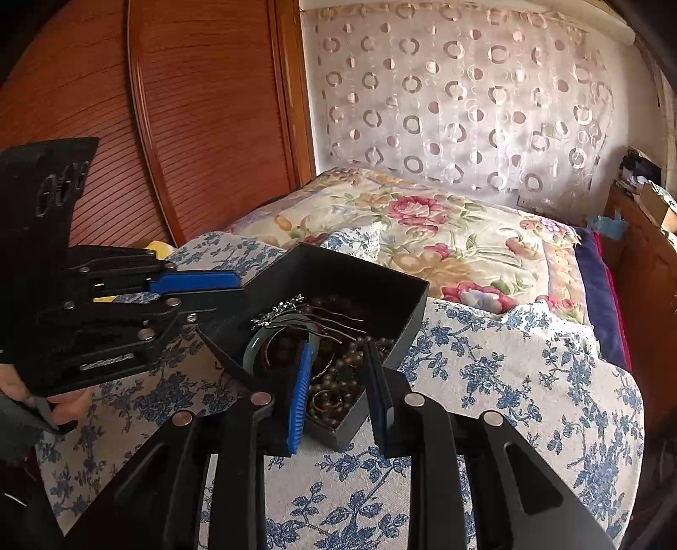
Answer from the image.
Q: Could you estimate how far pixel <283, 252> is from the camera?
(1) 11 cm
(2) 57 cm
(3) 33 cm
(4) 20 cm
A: (3) 33 cm
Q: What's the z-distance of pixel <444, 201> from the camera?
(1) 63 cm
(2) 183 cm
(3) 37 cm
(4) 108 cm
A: (4) 108 cm
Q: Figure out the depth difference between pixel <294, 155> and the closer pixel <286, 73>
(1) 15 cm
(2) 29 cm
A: (2) 29 cm
